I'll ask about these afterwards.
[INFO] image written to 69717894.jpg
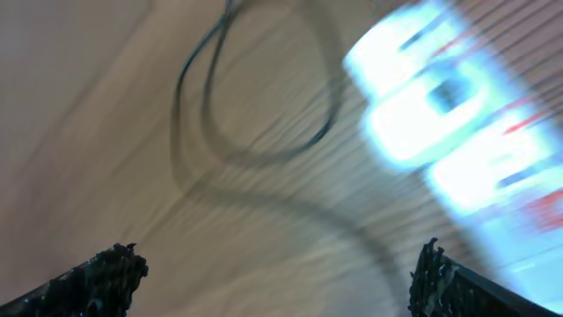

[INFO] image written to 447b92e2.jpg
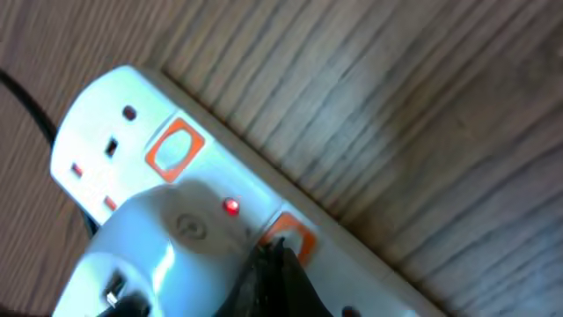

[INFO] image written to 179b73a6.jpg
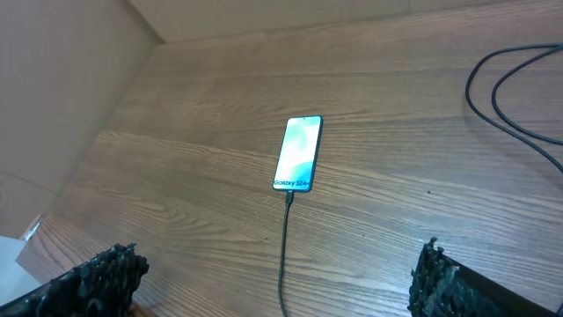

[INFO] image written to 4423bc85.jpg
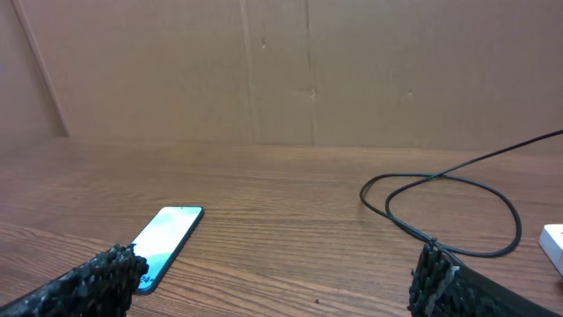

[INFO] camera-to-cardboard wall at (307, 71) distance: 601 mm.
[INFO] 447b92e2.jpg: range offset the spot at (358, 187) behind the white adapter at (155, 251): 37 mm.
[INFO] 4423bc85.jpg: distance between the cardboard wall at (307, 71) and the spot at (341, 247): 382 mm.
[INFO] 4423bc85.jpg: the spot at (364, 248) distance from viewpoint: 350 mm.
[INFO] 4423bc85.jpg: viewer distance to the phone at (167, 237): 400 mm.
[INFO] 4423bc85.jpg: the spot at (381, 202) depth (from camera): 430 mm.
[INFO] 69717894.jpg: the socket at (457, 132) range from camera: 161 mm.
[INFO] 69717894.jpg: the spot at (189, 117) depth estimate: 343 mm.
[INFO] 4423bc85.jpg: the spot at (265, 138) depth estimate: 697 mm.
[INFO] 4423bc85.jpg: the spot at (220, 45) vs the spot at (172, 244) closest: The spot at (172, 244).
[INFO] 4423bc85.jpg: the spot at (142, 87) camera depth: 764 mm.
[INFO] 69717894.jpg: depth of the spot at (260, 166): 287 mm.
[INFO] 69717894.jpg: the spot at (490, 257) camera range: 176 mm.
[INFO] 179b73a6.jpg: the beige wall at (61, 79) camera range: 845 mm.
